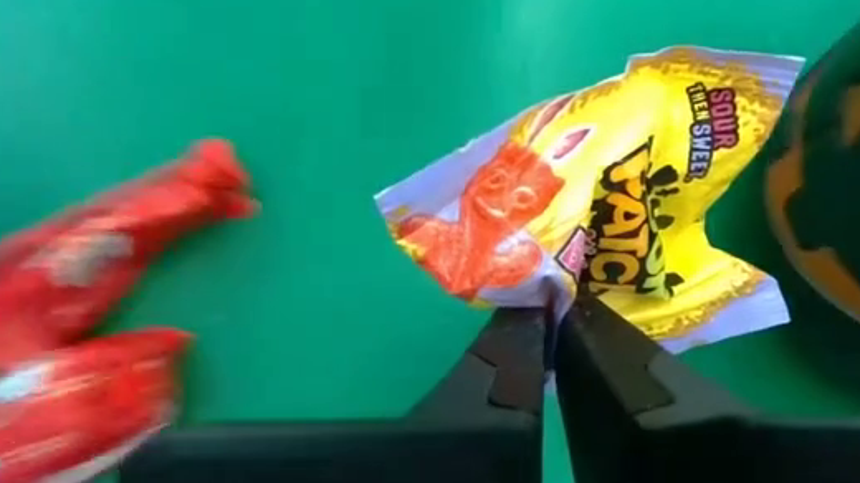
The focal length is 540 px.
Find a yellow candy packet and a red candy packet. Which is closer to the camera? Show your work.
Yellow candy packet: at (559, 209), depth ≈ 9.6 cm
Red candy packet: at (48, 282), depth ≈ 14.1 cm
Compare the depths: 9.6 < 14.1
Answer: yellow candy packet
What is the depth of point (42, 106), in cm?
17.2
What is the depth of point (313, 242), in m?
0.174
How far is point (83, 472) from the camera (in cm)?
13.4
